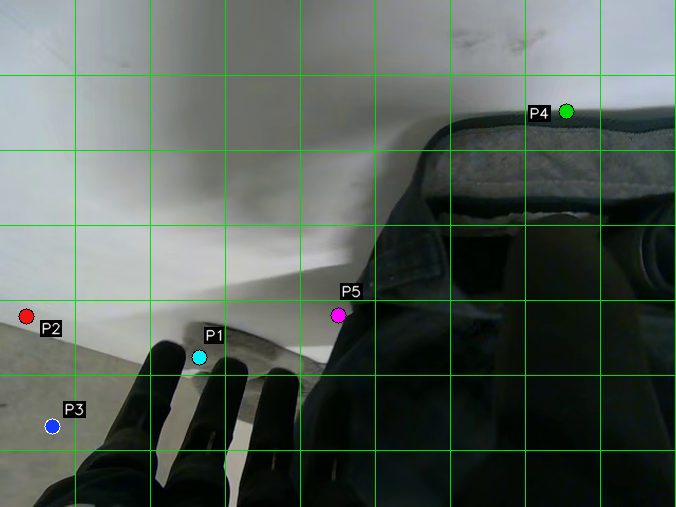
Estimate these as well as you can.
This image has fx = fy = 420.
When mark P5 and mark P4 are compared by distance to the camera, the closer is mark P4.
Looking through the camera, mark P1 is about 429 millimetres away.
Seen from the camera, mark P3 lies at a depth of 587 millimetres.
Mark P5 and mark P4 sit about 232 millimetres from each other.
